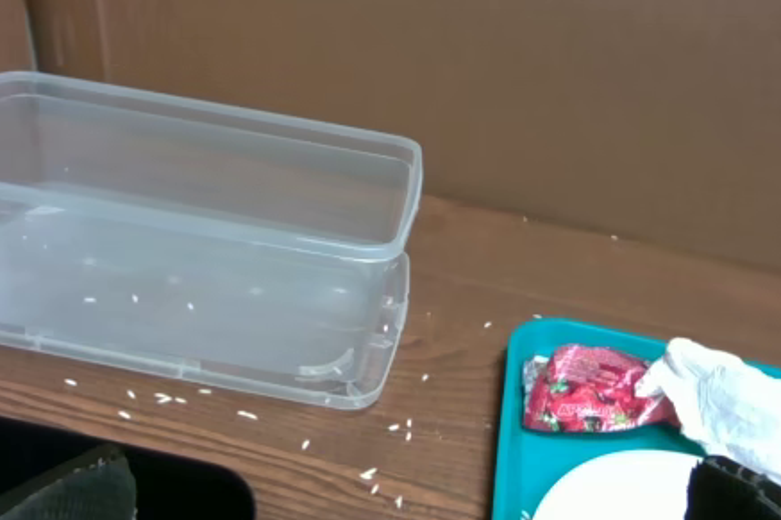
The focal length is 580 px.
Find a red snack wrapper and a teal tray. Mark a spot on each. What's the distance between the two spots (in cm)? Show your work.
Red snack wrapper: at (579, 399), depth: about 34.2 cm
Teal tray: at (540, 456), depth: about 32.3 cm
Offset across the image: about 3.9 cm
Depth offset = 34.2 - 32.3 = 1.9 cm
Straight-line distance = sqrt(offset across the image^2 + depth offset^2) = sqrt(3.9^2 + 1.9^2) = 4.3 cm
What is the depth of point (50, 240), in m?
0.307
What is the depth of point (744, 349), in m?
0.459
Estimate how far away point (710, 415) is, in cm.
32.2
